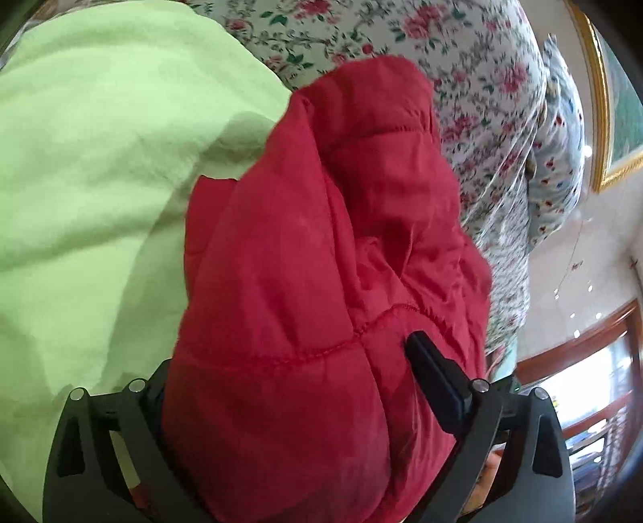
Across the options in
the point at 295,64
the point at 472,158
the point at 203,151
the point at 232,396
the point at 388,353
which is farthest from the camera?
the point at 472,158

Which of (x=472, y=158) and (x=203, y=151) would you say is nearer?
(x=203, y=151)

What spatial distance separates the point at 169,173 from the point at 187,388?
0.376ft

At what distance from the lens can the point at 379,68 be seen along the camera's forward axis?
3.99 inches

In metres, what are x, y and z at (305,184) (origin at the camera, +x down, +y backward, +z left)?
(-0.029, -0.088, 0.002)

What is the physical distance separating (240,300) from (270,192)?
39mm

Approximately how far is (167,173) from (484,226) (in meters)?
0.489

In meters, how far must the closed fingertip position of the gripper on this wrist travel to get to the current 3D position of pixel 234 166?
0.114

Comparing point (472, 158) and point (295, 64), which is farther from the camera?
point (472, 158)

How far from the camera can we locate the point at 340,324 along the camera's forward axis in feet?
0.261

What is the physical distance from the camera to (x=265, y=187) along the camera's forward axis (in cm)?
8.4

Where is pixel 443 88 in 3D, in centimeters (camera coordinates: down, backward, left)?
(-19.5, -19.5, -14.9)

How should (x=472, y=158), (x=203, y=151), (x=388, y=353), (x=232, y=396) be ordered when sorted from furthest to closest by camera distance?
(x=472, y=158)
(x=203, y=151)
(x=388, y=353)
(x=232, y=396)

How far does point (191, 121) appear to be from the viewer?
0.126 metres

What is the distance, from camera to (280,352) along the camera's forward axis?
0.066 meters

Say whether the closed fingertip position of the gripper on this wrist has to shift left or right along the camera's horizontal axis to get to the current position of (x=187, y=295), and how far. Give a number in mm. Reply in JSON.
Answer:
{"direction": "left", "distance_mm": 67}

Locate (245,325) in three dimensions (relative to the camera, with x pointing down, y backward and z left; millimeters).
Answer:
(17, -65, 18)

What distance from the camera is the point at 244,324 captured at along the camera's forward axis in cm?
6.5

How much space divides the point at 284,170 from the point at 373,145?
0.048 meters

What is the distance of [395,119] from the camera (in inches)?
4.09

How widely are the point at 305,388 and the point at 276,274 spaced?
0.034m

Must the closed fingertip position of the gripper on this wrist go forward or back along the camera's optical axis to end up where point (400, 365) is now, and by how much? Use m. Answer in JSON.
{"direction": "back", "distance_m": 0.040}

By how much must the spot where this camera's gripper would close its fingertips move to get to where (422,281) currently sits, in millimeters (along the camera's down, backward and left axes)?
(-24, -5, -66)

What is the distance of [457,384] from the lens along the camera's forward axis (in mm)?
70

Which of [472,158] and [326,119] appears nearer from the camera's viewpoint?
[326,119]

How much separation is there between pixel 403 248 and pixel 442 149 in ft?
0.803

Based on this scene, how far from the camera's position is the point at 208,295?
71 millimetres
